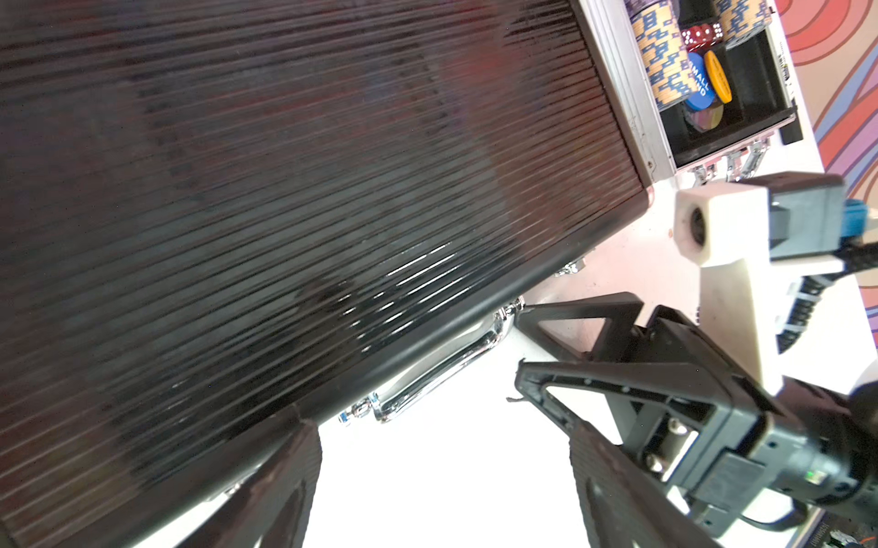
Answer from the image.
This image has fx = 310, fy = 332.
To line the gripper up with the black case seen at (332, 190), it needs to move 4.2 cm left.
In the gripper's forward direction, the gap from the tips to the black case seen at (332, 190) measures 5.9 cm.
The TCP, moving up or down in the tool frame to center on the black case seen at (332, 190), needs to go 5.9 cm up.
